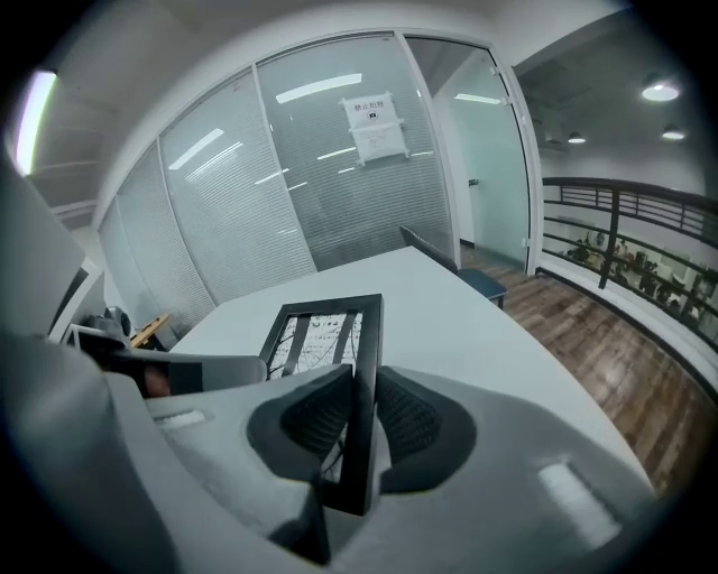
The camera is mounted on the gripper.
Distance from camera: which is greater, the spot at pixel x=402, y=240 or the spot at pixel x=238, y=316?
the spot at pixel x=402, y=240

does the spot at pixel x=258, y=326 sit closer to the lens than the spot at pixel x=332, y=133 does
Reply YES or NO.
YES

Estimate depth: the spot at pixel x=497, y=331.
approx. 0.217 m

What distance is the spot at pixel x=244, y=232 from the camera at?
approx. 1.165 m

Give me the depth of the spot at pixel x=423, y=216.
approx. 1.199 m

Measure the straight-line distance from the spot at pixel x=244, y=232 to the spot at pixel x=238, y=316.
approx. 0.943 m

